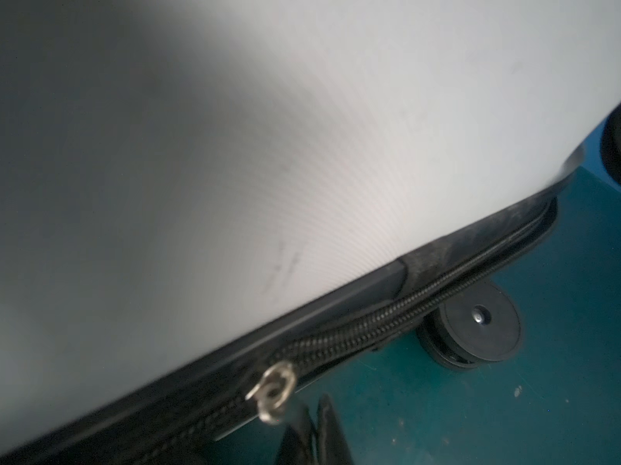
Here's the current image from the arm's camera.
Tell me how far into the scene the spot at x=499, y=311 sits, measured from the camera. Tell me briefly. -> 17.4 cm, roughly.
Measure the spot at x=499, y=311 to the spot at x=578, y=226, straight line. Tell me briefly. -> 28.7 cm or so.
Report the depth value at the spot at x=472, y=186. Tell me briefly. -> 7.8 cm from the camera.
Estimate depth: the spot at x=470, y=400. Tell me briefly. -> Close to 17.9 cm.
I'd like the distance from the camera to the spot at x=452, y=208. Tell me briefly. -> Roughly 8.0 cm from the viewpoint.
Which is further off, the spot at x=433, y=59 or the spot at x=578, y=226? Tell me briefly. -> The spot at x=578, y=226, it's more distant.
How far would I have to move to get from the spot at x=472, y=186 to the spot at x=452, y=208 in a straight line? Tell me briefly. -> I'd say 0.8 cm.
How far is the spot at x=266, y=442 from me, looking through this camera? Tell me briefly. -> Estimated at 13.9 cm.
